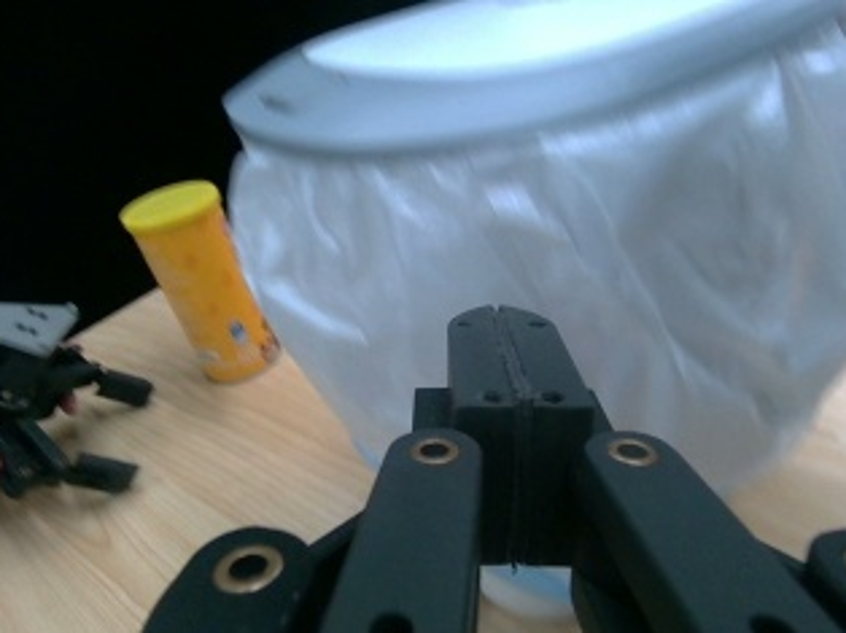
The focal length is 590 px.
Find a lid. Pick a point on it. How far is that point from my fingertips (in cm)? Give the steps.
Where the fingertips would meet: at (492, 367), depth ≈ 11.2 cm
Lid: at (176, 203), depth ≈ 43.3 cm
Ahead = object depth − fingertip depth = 43.3 − 11.2 = 32.1 cm
Right of the fingertips ≈ -20.8 cm
Down from the fingertips ≈ -9.8 cm
Total distance = √(ahead² + right² + down²) = √(32.1² + (-20.8)² + (-9.8)²) = 39.5 cm
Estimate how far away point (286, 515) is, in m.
0.37
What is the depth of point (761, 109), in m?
0.15
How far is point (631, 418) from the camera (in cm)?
17.4
